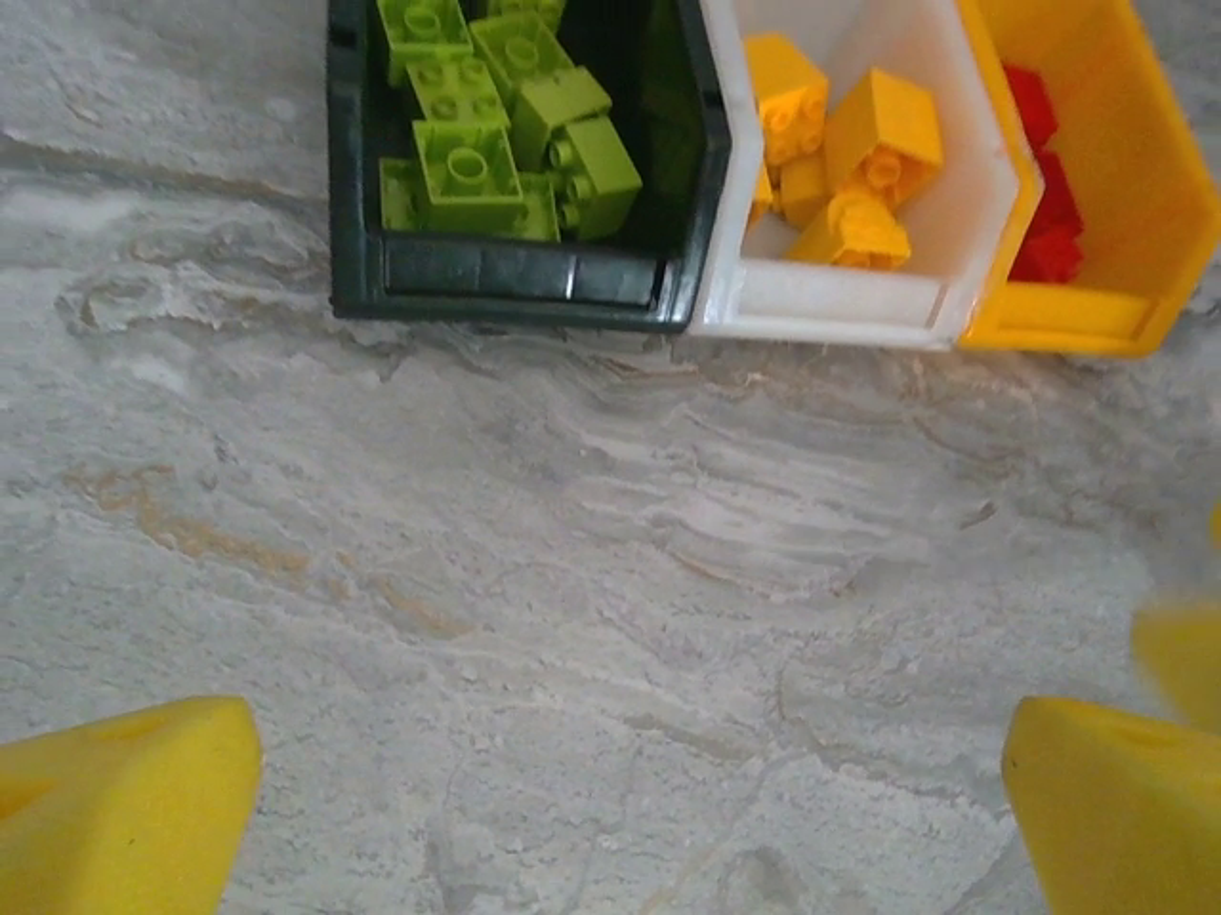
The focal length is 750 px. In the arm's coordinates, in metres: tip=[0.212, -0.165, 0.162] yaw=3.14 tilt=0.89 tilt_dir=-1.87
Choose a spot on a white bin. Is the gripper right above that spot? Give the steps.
White bin: pixel (756, 294)
Going straight down, the gripper lands at: (461, 757)
Gap right in the picture: about 0.087 m
Gap up in the picture: about 0.155 m
Picture right, in the arm's axes = (cos(yaw), sin(yaw)) = (cos(3.14), sin(3.14)) = (-1.000, 0.002)
Picture up, in the arm's axes = (-sin(yaw), cos(yaw)) = (-0.002, -1.000)
Move = gap right * picture right + gap up * picture up = 0.087 * (-1.000, 0.002) + 0.155 * (-0.002, -1.000) = (-0.087, -0.155) m
Target = tip + move = (0.212, -0.165) + (-0.087, -0.155) = (0.125, -0.320) m
Length of the move = sqrt((-0.087)^2 + (-0.155)^2) = 0.178 m
Lined up (within 0.02 m)? 0.178 >= 0.02, so no
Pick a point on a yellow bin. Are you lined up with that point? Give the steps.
Yellow bin: pixel (1126, 143)
Going straight down, the gripper lands at: (461, 757)
Gap right in the picture: about 0.281 m
Gap up in the picture: about 0.270 m
Picture right, in the arm's axes = (cos(yaw), sin(yaw)) = (cos(3.14), sin(3.14)) = (-1.000, 0.002)
Picture up, in the arm's axes = (-sin(yaw), cos(yaw)) = (-0.002, -1.000)
Move = gap right * picture right + gap up * picture up = 0.281 * (-1.000, 0.002) + 0.270 * (-0.002, -1.000) = (-0.282, -0.269) m
Target = tip + move = (0.212, -0.165) + (-0.282, -0.269) = (-0.070, -0.434) m
Length of the move = sqrt((-0.282)^2 + (-0.269)^2) = 0.390 m
Lined up (within 0.02 m)? 0.390 >= 0.02, so no
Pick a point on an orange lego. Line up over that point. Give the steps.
Orange lego: pixel (884, 132)
Going straight down, the gripper lands at: (461, 757)
Gap right in the picture: about 0.132 m
Gap up in the picture: about 0.221 m
Picture right, in the arm's axes = (cos(yaw), sin(yaw)) = (cos(3.14), sin(3.14)) = (-1.000, 0.002)
Picture up, in the arm's axes = (-sin(yaw), cos(yaw)) = (-0.002, -1.000)
Move = gap right * picture right + gap up * picture up = 0.132 * (-1.000, 0.002) + 0.221 * (-0.002, -1.000) = (-0.132, -0.221) m
Target = tip + move = (0.212, -0.165) + (-0.132, -0.221) = (0.080, -0.386) m
Length of the move = sqrt((-0.132)^2 + (-0.221)^2) = 0.257 m
Already lined up (within 0.02 m)? 0.257 >= 0.02, so no
